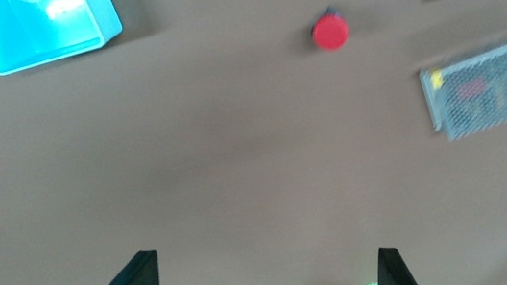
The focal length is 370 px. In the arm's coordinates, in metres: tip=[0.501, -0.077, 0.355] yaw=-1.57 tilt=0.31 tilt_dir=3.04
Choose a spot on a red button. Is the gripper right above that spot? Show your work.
Red button: pixel (330, 32)
Spot straight below the gripper: (294, 59)
Offset right in the image ~ 0.044 m
Offset up in the image ~ 0.048 m
Image right, in the arm's axes = (cos(yaw), sin(yaw)) = (cos(-1.57), sin(-1.57)) = (0.001, -1.000)
Image up, in the arm's axes = (-sin(yaw), cos(yaw)) = (1.000, 0.001)
Move = offset right * image right + offset up * image up = 0.044 * (0.001, -1.000) + 0.048 * (1.000, 0.001) = (0.048, -0.044) m
Target = tip + move = (0.501, -0.077) + (0.048, -0.044) = (0.549, -0.121) m
Length of the move = sqrt(0.048**2 + (-0.044)**2) = 0.065 m
Lined up (within 0.02 m)? 0.065 >= 0.02, so no
